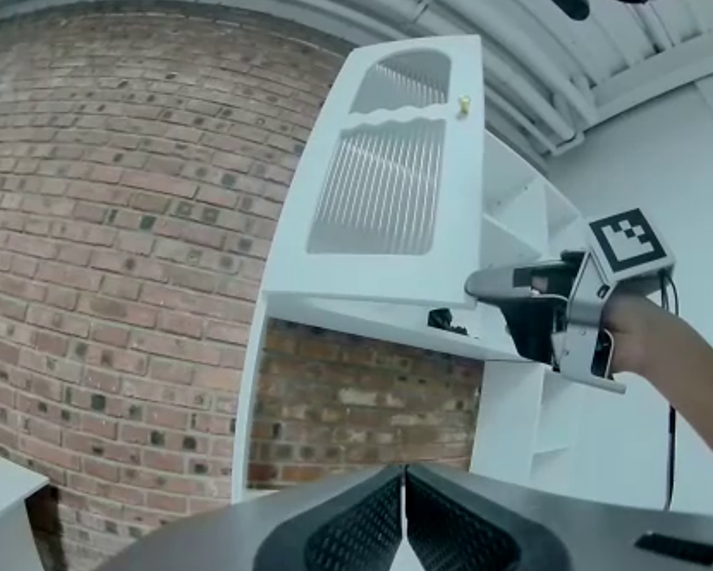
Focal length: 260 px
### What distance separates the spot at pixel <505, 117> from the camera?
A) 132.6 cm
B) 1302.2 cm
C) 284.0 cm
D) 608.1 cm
A) 132.6 cm

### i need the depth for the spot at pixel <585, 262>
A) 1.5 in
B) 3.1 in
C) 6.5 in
C) 6.5 in

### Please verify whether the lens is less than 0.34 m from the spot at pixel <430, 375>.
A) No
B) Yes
A) No

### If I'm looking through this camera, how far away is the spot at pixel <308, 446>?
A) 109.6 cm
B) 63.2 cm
B) 63.2 cm

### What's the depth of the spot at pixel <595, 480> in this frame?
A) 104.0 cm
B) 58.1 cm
B) 58.1 cm

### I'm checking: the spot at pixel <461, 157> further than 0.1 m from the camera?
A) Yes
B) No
A) Yes

